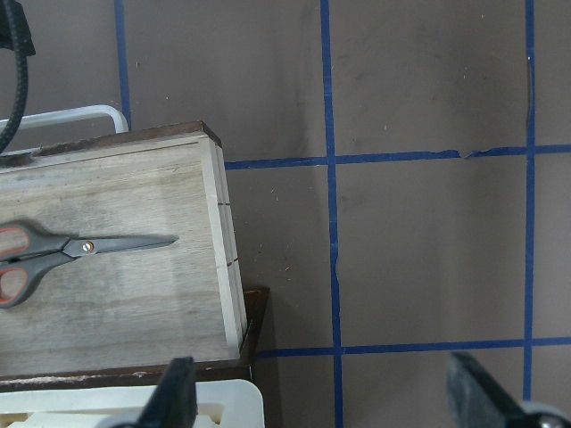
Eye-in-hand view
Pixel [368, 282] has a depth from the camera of 51.1 cm.
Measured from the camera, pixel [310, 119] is 49.3 cm away.
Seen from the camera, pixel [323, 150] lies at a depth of 49.6 cm.
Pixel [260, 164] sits 50.0 cm from the camera.
